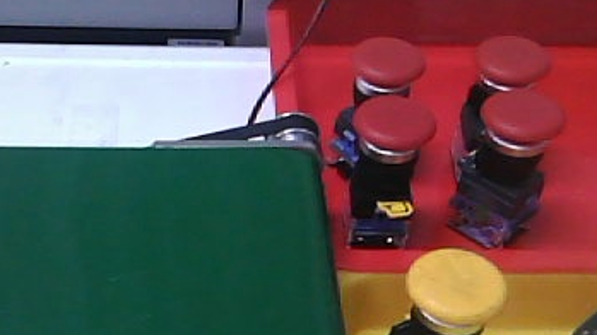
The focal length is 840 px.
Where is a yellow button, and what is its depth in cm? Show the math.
Pixel: (454, 286)
Opposite edges: (407, 287), (505, 287)
Size in the image = 505 - 407 = 98 px
Physical size ≈ 3.6 cm
Distance from the camera = focal length · physical size / size in the image = 840 · 3.6 / 98 = 30.9 cm
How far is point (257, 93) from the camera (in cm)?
54.2
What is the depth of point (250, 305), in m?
0.328
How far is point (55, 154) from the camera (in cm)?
38.6
